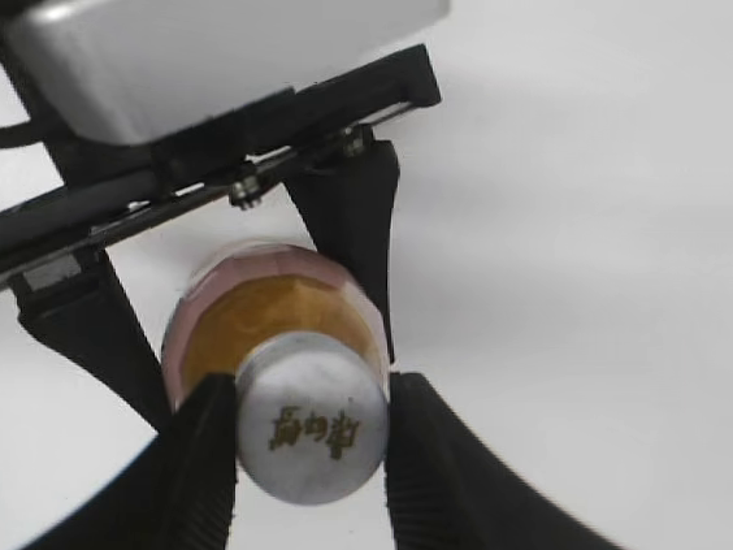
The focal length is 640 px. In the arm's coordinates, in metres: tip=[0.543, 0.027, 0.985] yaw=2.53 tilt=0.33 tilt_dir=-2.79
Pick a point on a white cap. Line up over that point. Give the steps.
White cap: at (311, 429)
Where the gripper would land: (313, 422)
Offset right in the picture ≈ -0.003 m
Offset up in the picture ≈ 0.003 m
Picture right, in the arm's axes = (cos(yaw), sin(yaw)) = (cos(2.53), sin(2.53)) = (-0.819, 0.574)
Picture up, in the arm's axes = (-sin(yaw), cos(yaw)) = (-0.574, -0.819)
Move = offset right · picture right + offset up · picture up = -0.003 · (-0.819, 0.574) + 0.003 · (-0.574, -0.819) = (0.001, -0.004) m
Goal = tip + move = (0.543, 0.027) + (0.001, -0.004) = (0.544, 0.023) m
Length of the move = √(0.001² + (-0.004)²) = 0.004 m
Lined up to begin with (within 0.02 m)? 0.004 < 0.02, so yes
